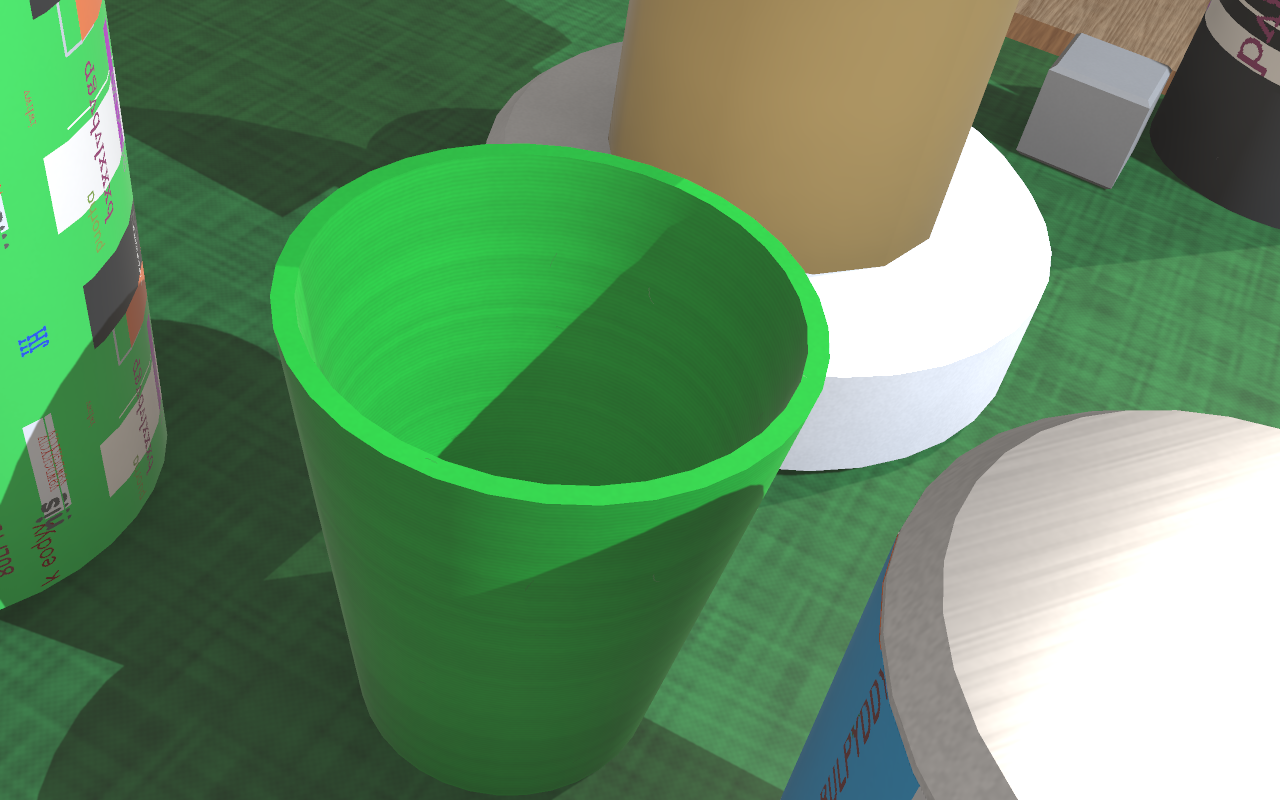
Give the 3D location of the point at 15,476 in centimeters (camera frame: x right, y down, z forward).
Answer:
(-9.7, 1.2, 19.8)

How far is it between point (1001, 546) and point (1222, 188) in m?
0.31

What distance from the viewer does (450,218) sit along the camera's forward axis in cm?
19.6

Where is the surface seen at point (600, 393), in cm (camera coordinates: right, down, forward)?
(-0.7, -0.1, 21.9)

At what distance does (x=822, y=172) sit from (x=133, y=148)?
7.09 inches

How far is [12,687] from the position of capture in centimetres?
21.0

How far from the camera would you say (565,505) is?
144 mm

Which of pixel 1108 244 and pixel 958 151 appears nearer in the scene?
pixel 958 151

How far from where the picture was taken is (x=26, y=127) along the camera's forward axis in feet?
0.55

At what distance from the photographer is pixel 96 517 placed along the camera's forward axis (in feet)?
0.72

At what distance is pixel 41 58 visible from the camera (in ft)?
0.55

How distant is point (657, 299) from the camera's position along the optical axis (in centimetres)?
20.5

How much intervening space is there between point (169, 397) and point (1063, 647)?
206mm

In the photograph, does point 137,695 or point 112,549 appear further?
point 112,549

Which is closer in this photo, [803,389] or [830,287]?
[803,389]

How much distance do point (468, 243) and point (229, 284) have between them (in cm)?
11.2

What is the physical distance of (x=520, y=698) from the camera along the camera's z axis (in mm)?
182

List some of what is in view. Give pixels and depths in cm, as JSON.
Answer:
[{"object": "cube", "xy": [1093, 109], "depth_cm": 36.9}]
